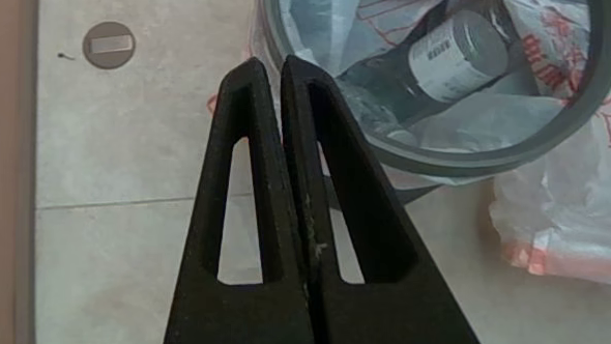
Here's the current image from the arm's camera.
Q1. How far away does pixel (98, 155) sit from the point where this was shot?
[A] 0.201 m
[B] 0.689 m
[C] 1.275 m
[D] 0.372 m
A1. B

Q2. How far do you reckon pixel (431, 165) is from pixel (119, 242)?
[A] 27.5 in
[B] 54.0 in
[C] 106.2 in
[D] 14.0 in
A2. D

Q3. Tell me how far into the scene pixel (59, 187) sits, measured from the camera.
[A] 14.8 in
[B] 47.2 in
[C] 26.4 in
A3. C

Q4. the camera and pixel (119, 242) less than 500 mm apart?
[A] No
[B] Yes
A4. A

